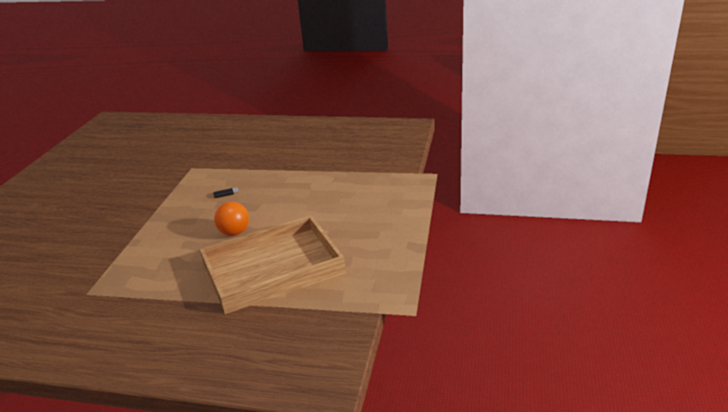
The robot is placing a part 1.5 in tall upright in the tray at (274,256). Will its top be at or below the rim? No
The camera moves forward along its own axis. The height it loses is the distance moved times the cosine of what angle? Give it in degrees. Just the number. 59
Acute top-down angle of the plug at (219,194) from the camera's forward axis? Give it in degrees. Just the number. 74
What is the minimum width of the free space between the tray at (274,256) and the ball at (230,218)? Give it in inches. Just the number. 1.3
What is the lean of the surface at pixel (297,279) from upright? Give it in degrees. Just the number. 0
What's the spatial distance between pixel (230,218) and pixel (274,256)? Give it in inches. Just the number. 3.9
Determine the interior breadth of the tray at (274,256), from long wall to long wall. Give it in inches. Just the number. 4.9
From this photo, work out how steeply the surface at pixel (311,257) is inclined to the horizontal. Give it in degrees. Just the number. 0
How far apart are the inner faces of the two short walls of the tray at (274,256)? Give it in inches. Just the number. 6.9
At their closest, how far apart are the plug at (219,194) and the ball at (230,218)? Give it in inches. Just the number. 4.1
